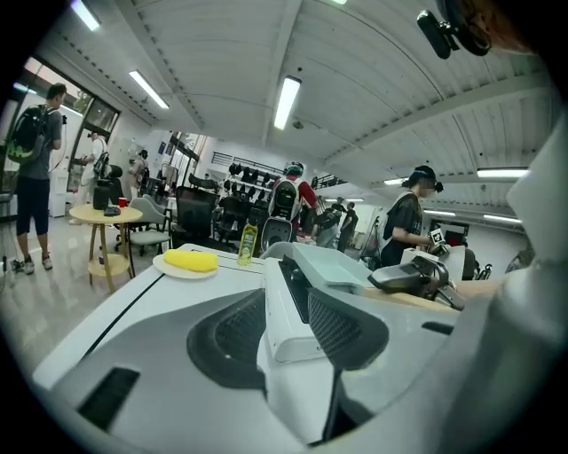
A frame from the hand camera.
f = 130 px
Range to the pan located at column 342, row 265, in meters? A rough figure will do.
Close to 0.35 m.
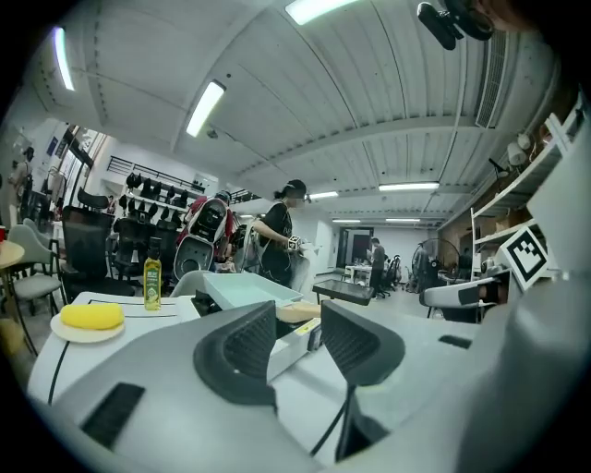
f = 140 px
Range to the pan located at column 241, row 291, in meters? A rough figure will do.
Close to 0.31 m.
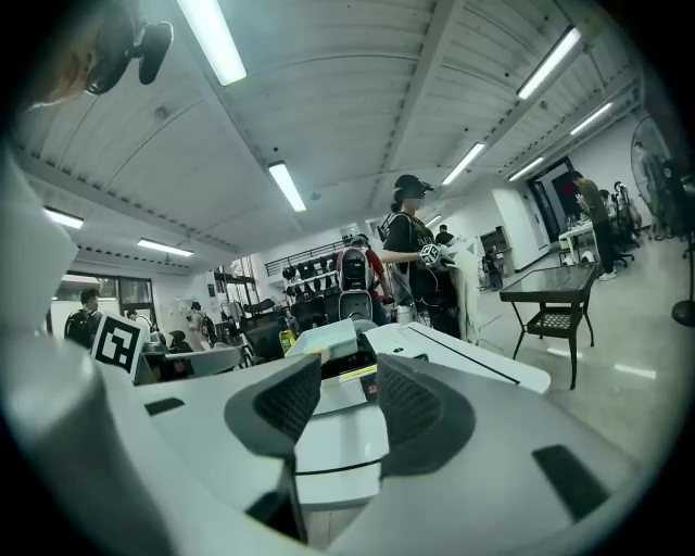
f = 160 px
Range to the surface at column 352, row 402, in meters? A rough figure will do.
Close to 0.27 m.
